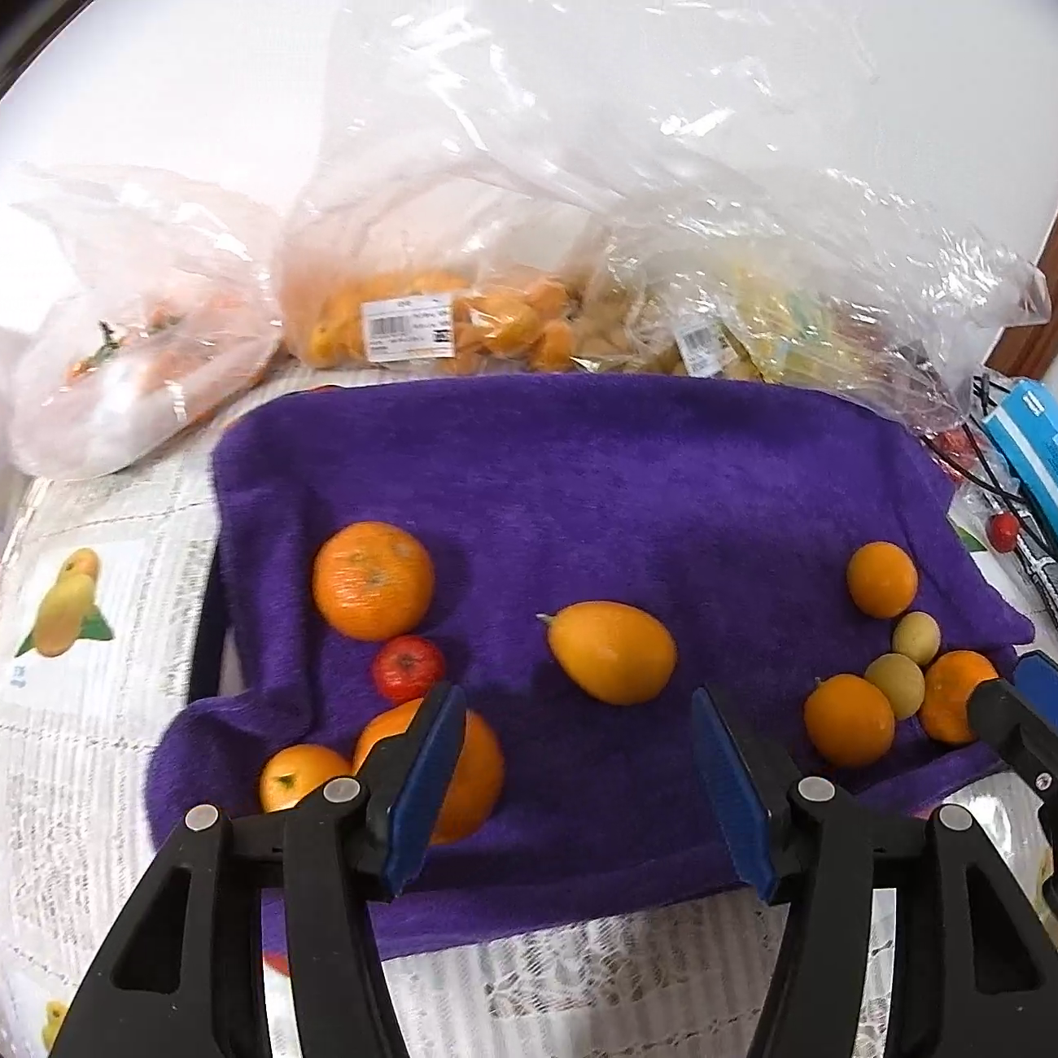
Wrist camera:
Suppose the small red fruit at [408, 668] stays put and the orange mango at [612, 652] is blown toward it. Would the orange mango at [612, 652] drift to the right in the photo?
No.
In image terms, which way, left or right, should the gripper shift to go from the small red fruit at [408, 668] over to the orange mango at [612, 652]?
Right.
